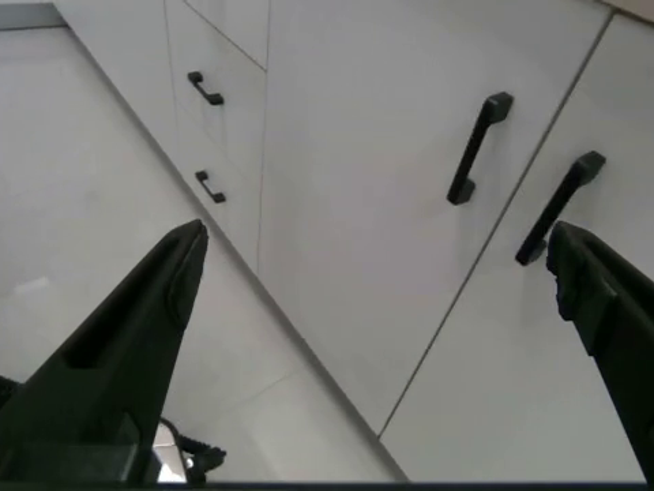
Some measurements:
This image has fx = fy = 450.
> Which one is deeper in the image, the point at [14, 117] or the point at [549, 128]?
the point at [14, 117]
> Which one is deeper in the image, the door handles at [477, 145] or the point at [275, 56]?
the point at [275, 56]
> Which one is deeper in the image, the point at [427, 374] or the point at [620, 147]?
the point at [427, 374]
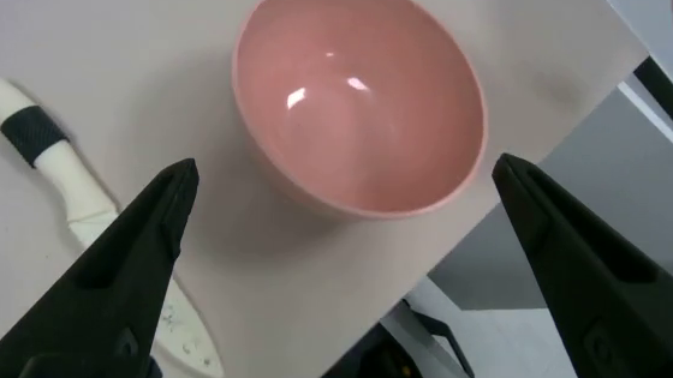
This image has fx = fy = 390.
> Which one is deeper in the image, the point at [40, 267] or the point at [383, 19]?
the point at [383, 19]
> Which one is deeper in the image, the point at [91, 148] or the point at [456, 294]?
the point at [456, 294]
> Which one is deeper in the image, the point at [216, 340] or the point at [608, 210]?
the point at [608, 210]
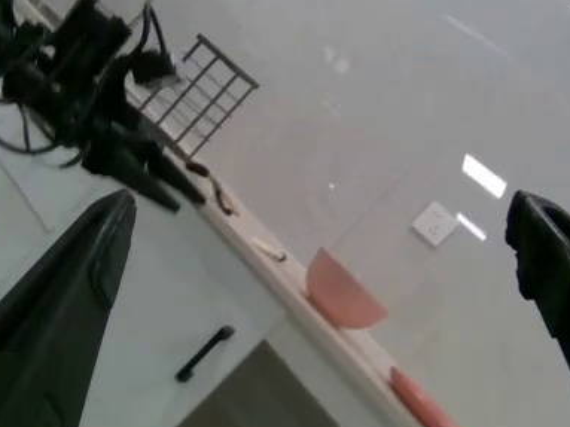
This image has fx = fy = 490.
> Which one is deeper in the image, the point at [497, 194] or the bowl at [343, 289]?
the point at [497, 194]
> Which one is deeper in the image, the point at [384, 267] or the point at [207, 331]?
the point at [384, 267]
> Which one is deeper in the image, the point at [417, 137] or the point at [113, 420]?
the point at [417, 137]
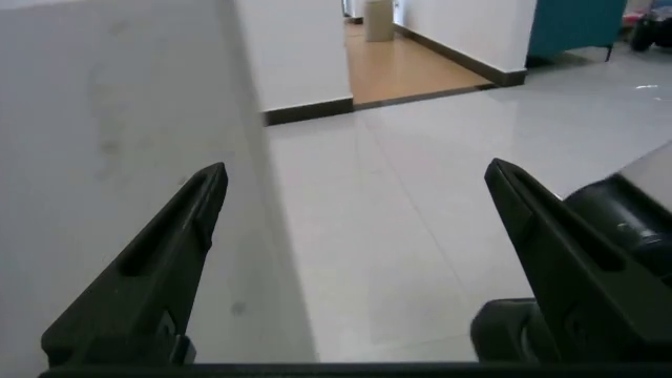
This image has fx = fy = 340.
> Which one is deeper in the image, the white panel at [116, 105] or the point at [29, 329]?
the point at [29, 329]
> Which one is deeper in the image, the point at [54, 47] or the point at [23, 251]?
the point at [23, 251]
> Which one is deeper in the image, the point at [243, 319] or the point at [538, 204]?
the point at [243, 319]
